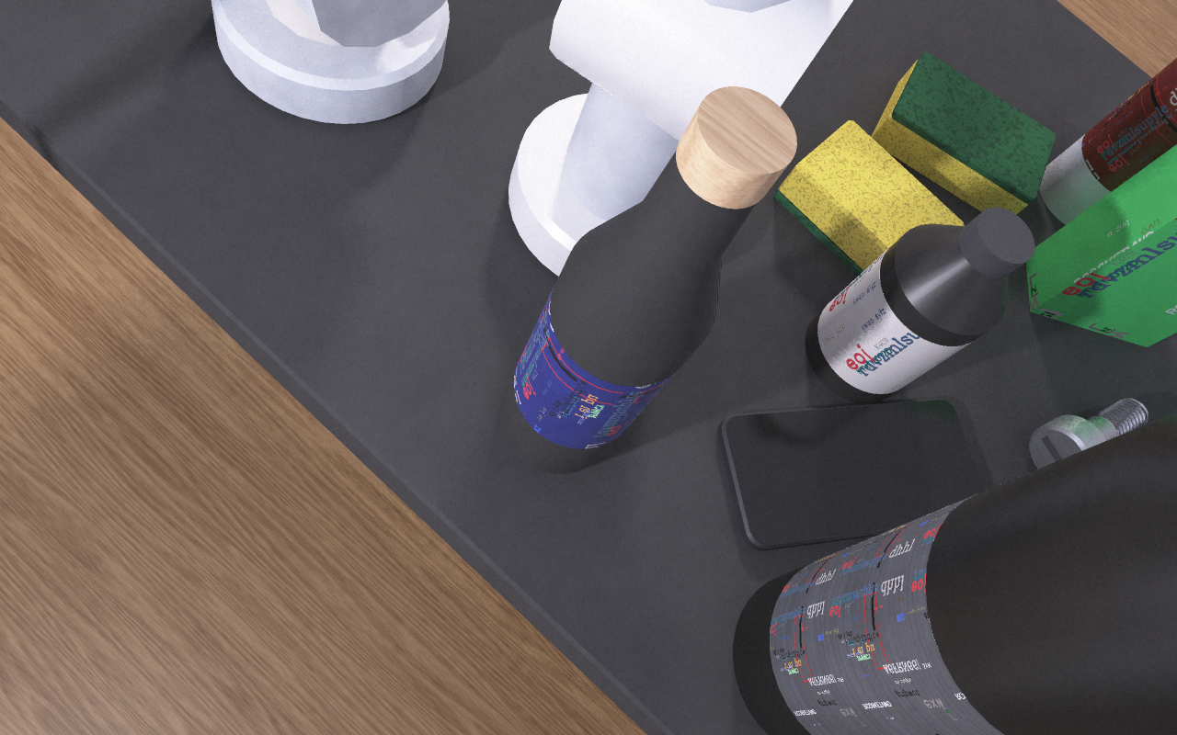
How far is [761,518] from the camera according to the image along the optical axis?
0.44 m

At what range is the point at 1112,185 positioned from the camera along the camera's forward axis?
0.57m

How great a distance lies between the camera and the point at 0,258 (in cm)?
100.9

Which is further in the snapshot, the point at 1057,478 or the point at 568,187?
the point at 568,187

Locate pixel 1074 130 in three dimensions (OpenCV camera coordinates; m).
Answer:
(0.363, -0.177, 0.651)

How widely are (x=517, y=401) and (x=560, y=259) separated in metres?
0.10

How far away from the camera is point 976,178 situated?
0.57 metres

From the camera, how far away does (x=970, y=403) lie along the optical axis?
52.1cm

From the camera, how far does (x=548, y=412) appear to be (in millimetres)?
375

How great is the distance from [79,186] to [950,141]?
51.0 centimetres

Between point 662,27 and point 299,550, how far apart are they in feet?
2.59

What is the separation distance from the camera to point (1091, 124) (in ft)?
2.16

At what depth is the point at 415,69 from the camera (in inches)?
18.54

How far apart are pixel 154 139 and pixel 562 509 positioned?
0.28 meters

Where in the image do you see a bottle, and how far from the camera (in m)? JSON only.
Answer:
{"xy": [917, 305], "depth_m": 0.418}

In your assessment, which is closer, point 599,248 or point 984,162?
point 599,248

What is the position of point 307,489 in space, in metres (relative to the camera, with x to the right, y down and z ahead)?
(-0.321, 0.139, 0.995)

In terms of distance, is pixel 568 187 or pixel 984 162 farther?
pixel 984 162
